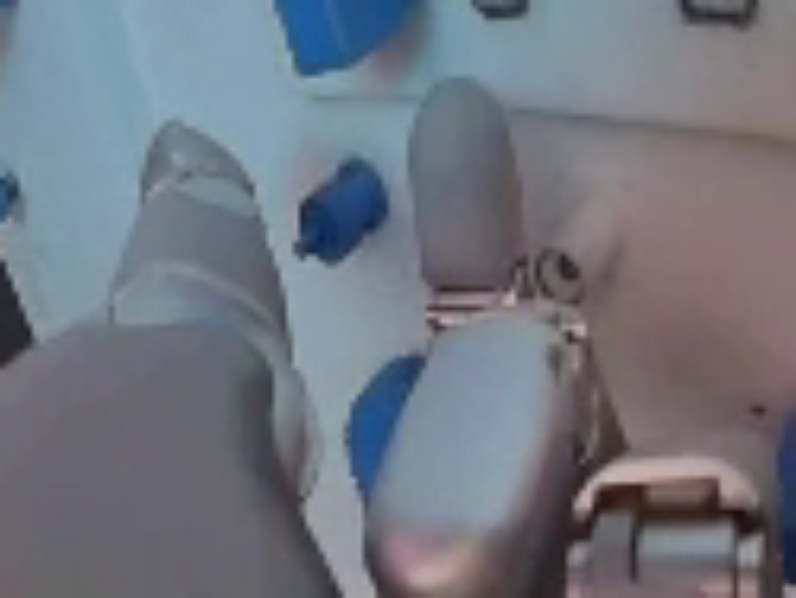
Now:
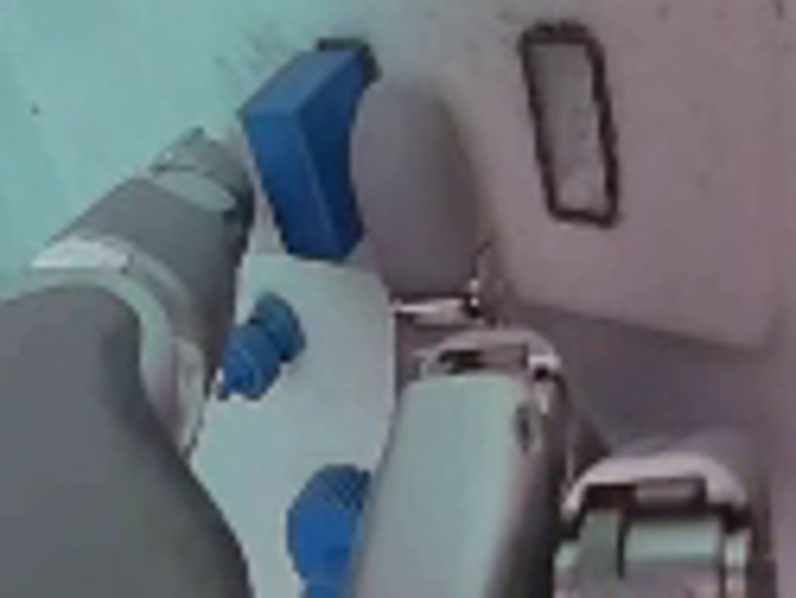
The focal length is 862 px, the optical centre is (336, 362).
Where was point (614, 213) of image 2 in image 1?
[751, 9]
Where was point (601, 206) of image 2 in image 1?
[738, 3]
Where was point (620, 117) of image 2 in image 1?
out of view
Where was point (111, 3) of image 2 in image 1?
out of view
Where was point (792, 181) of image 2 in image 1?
out of view
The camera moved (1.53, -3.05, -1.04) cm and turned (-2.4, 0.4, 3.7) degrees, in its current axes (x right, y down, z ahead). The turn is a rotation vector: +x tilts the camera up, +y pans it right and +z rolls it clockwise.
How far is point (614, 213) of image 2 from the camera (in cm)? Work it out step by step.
In image 1: (751, 9)
Lens distortion: too large to triangulate
Depth by eye ≈ 11.7 cm
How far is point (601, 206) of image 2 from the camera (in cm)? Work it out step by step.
In image 1: (738, 3)
Lens distortion: too large to triangulate
Depth by eye ≈ 11.8 cm
